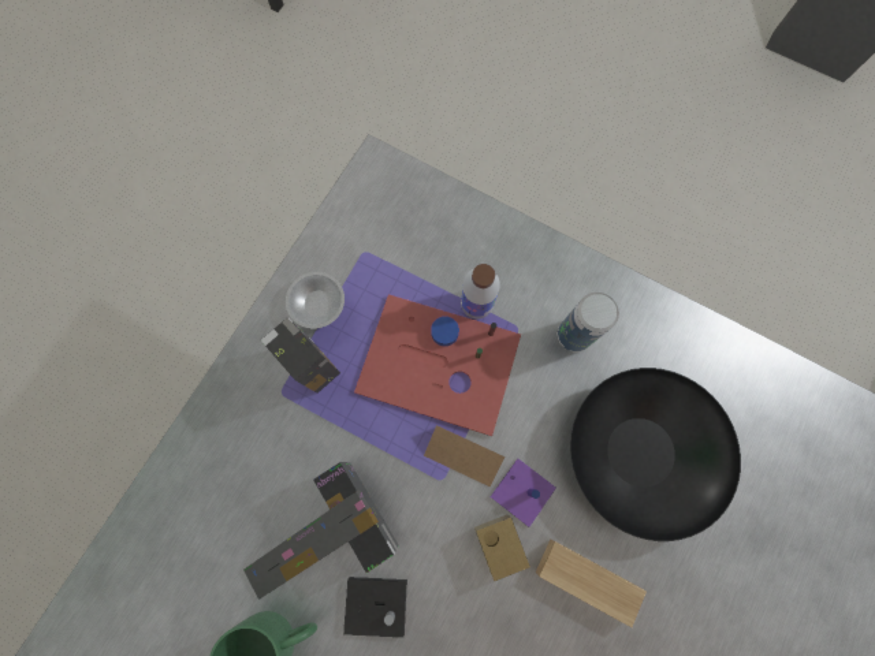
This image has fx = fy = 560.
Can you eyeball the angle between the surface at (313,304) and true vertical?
90 degrees
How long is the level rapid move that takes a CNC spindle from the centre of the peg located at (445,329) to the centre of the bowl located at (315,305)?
198 millimeters
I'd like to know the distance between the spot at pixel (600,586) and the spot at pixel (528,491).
148 millimeters
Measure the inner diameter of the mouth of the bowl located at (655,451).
223 millimeters
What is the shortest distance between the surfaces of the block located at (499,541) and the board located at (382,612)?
109 millimeters
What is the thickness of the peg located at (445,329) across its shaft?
41 millimeters
